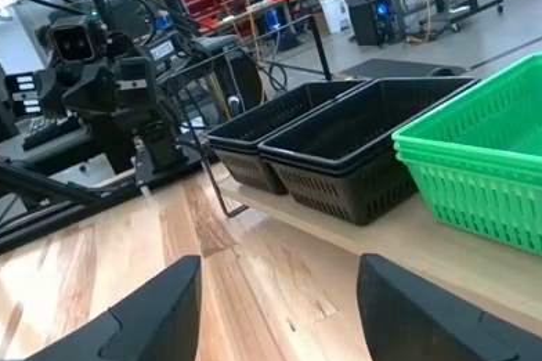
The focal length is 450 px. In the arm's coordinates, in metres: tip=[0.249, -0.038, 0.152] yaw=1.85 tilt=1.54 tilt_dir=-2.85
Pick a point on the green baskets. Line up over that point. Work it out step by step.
Green baskets: pixel (510, 154)
Where the gripper would land: below the image
Offset right in the image ≈ 0.120 m
Offset up in the image ≈ 0.124 m
Image right, in the arm's axes = (cos(yaw), sin(yaw)) = (cos(1.85), sin(1.85)) = (-0.276, 0.961)
Image up, in the arm's axes = (-sin(yaw), cos(yaw)) = (-0.961, -0.276)
Move = offset right × image right + offset up × image up = 0.120 × (-0.276, 0.961) + 0.124 × (-0.961, -0.276) = (-0.152, 0.081) m
New position = tip + move = (0.249, -0.038) + (-0.152, 0.081) = (0.097, 0.043) m
Distance to move = √((-0.152)² + 0.081²) = 0.172 m
Lined up before moving (within 0.02 m)? 0.172 ≥ 0.02, so no
